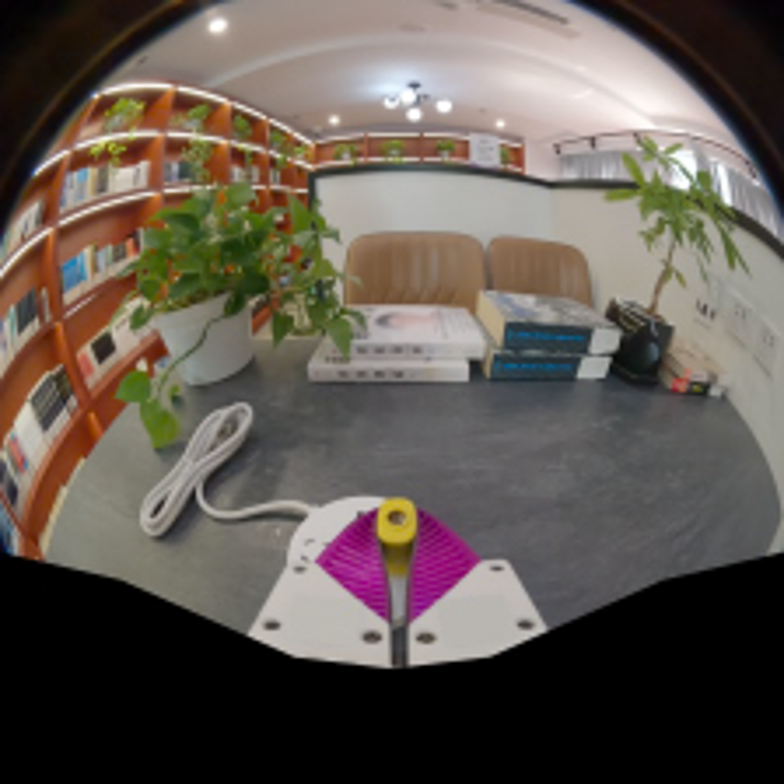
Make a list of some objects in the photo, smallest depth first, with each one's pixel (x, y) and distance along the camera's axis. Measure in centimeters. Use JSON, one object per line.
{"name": "potted green leafy plant", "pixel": [197, 274], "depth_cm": 28.7}
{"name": "white book", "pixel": [323, 365], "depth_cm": 40.2}
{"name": "white book", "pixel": [390, 330], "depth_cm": 42.2}
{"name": "brown leather chair", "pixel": [393, 267], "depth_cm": 84.2}
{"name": "brown leather chair", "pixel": [516, 264], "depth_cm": 89.0}
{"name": "potted green leafy plant", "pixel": [446, 148], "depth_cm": 352.5}
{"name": "wooden bookshelf", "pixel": [418, 148], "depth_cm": 356.1}
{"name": "potted green leafy plant", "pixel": [393, 152], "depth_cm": 361.4}
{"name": "potted green leafy plant", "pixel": [344, 152], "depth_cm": 362.7}

